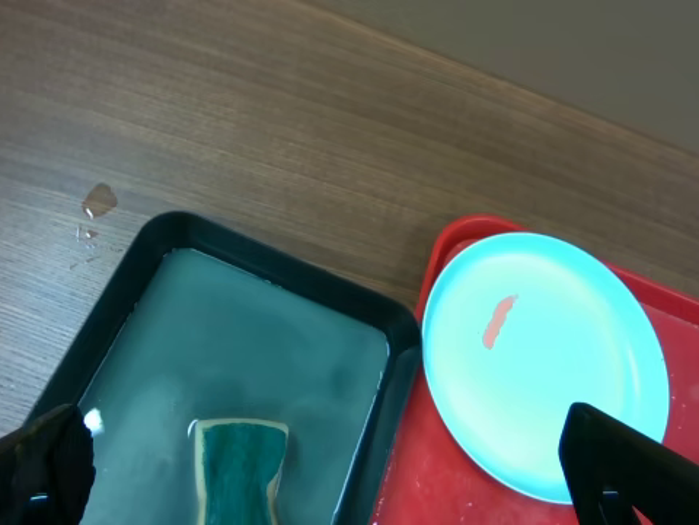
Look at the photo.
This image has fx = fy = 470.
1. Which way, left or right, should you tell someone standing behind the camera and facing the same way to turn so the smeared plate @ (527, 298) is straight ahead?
Right.
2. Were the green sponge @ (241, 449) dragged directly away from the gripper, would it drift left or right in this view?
Left.
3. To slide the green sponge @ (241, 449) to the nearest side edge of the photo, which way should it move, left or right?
Left.
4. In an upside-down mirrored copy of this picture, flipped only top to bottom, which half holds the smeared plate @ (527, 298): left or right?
Right.
